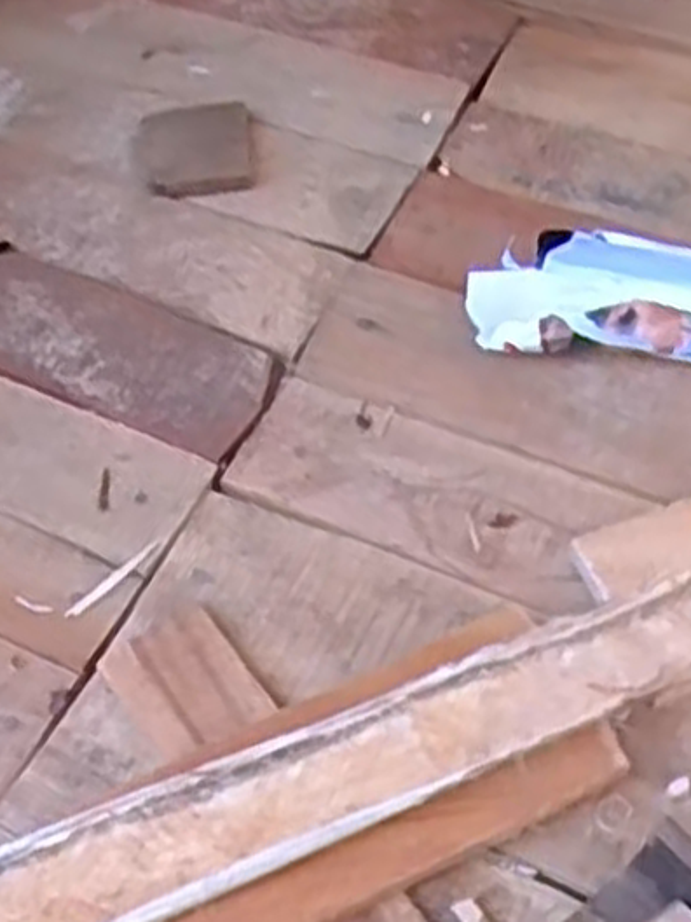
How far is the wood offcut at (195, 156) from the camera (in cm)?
82.0
